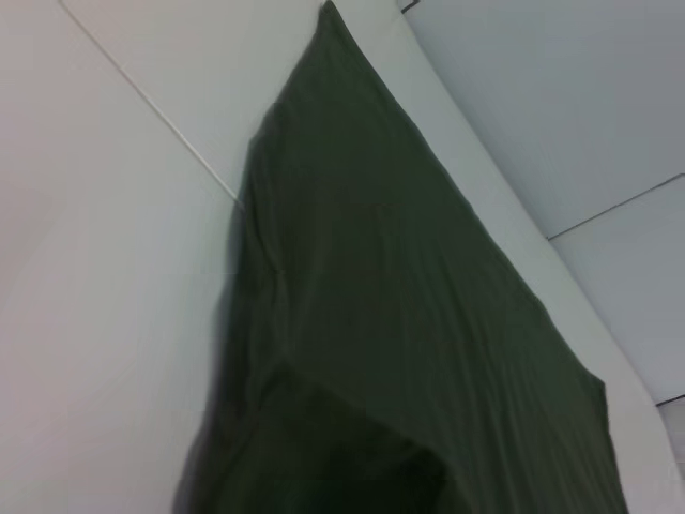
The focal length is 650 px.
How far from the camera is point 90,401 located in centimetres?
19.1

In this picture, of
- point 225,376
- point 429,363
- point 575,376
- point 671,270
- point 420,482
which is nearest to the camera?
point 225,376

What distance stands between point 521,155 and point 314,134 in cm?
55.7

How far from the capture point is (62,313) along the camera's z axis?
0.644ft

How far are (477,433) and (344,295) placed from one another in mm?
141

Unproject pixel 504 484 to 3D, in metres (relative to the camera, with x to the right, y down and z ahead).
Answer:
(0.105, 0.139, 0.410)

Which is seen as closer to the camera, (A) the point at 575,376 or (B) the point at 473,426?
(B) the point at 473,426

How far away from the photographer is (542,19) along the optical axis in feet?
2.610

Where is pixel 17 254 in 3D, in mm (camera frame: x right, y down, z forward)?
(-93, -2, 193)

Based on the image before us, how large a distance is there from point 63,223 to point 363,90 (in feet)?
1.161

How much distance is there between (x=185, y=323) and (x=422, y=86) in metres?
0.567

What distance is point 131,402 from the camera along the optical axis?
7.96 inches

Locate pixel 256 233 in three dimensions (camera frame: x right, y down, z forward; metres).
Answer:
(-0.037, -0.013, 0.301)

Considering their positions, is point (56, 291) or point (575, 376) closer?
point (56, 291)

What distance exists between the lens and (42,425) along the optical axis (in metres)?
0.175

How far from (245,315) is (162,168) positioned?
0.070 m

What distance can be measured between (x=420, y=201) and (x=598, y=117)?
0.443 m

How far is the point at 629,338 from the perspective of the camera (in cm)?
102.0

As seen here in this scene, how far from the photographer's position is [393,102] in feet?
1.894

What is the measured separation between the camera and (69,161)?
228 millimetres

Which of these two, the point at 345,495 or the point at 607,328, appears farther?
the point at 607,328

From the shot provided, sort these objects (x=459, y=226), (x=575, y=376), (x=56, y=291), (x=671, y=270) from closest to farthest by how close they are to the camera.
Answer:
1. (x=56, y=291)
2. (x=459, y=226)
3. (x=575, y=376)
4. (x=671, y=270)

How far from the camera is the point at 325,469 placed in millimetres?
263
